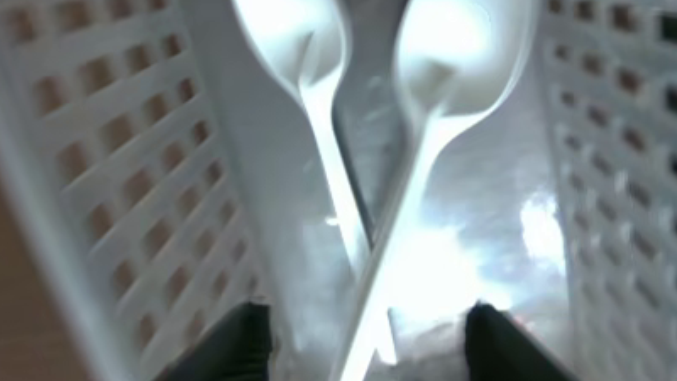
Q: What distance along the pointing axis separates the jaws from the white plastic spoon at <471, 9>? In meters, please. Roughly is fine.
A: 0.08
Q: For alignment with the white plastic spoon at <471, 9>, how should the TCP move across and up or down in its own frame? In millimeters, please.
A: 32 to the right and 37 up
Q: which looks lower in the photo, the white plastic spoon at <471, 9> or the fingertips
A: the fingertips
